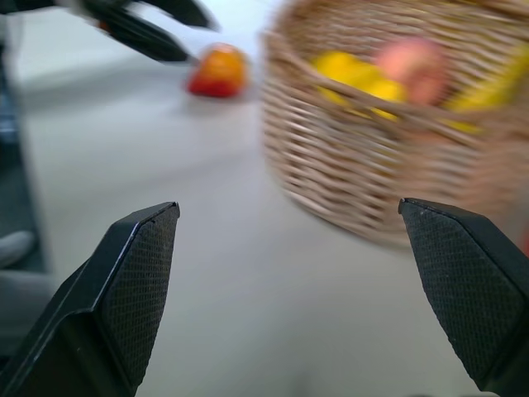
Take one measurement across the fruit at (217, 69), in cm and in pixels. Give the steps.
Physical size ≈ 4.7 cm
Opposite edges: (197, 67), (246, 73)
Size in the image = √((246 - 197)² + (73 - 67)²) = 49 px
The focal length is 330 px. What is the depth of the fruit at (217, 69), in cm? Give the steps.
Depth = focal length × physical size / size in the image = 330 × 4.7 / 49 = 31.7 cm
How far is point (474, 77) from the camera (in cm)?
26.0
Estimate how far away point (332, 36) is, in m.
0.281
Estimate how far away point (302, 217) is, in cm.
22.9
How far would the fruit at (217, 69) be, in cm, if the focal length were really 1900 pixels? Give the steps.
Depth = focal length × physical size / size in the image = 1900 × 4.7 / 49 = 182.2 cm
